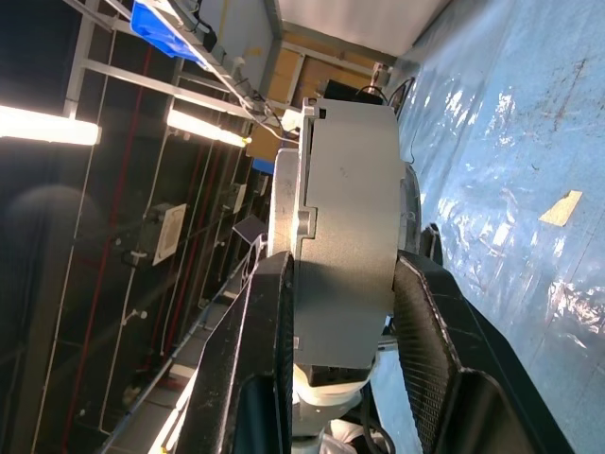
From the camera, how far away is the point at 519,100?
340 mm

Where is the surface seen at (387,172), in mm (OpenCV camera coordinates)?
(23, -15, 96)

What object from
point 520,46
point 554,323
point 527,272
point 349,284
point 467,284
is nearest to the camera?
point 349,284

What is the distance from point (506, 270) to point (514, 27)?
292mm

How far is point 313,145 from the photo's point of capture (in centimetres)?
9.9

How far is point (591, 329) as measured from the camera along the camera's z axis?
190 millimetres

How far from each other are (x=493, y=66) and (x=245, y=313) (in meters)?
0.471

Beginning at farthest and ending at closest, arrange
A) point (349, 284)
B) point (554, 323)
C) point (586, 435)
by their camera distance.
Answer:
point (554, 323) > point (586, 435) > point (349, 284)

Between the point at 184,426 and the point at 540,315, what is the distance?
23.8 cm

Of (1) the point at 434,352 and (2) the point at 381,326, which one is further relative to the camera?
(2) the point at 381,326

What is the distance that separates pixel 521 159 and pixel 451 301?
0.288 m

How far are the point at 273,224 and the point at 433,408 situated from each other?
6.4 cm

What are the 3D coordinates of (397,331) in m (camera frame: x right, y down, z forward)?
(0.024, 0.025, 0.090)

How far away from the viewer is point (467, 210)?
0.373 m

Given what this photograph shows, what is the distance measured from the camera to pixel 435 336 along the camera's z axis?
67mm

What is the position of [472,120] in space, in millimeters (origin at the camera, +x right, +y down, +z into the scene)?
(204, -129, 438)

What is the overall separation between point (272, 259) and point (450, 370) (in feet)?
0.146

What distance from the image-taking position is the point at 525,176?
292mm

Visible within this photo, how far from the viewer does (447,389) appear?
63 mm

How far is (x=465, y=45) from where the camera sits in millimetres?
551

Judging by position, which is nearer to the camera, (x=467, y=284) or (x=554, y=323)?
(x=554, y=323)

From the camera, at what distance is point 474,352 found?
6.3cm

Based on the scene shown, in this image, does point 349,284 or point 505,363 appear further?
point 349,284
